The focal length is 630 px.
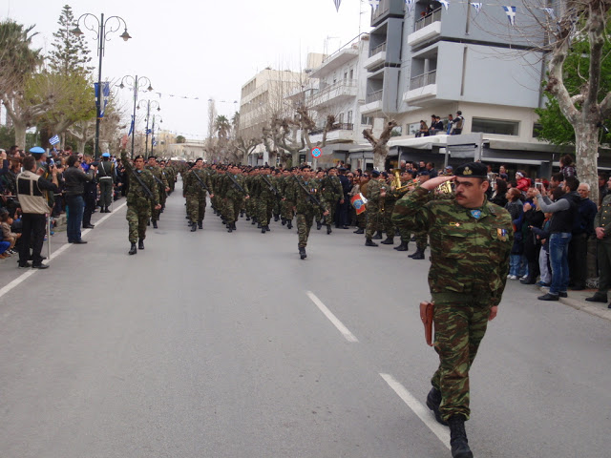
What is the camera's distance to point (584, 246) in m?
10.8

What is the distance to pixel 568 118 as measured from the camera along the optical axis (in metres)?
13.2

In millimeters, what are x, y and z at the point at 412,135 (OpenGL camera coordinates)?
(6302, 5518, -36781)

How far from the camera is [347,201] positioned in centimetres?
2155

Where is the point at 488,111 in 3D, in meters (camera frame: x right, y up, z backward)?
(9.80, 6.32, -33.59)

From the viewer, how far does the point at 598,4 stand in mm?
11734

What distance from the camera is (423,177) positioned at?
13945 millimetres

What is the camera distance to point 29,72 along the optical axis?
41.6 m

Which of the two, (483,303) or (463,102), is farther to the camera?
(463,102)

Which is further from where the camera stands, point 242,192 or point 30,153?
point 242,192

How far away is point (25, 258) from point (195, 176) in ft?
27.4

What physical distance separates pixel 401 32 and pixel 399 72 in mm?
2570

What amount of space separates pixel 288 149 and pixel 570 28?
34844 millimetres

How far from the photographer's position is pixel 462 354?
4188 millimetres

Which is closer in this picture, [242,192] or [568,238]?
[568,238]

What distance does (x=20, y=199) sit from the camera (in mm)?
10414

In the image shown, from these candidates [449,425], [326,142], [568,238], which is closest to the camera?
[449,425]

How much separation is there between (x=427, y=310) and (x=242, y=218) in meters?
19.7

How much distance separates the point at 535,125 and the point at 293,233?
2114 cm

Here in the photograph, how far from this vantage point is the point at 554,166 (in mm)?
22359

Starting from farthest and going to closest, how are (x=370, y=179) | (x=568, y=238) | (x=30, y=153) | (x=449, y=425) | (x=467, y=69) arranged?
1. (x=467, y=69)
2. (x=370, y=179)
3. (x=30, y=153)
4. (x=568, y=238)
5. (x=449, y=425)

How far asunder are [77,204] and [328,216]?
6648 millimetres

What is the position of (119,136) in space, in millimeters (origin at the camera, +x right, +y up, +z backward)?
(-22328, 11078, -75375)
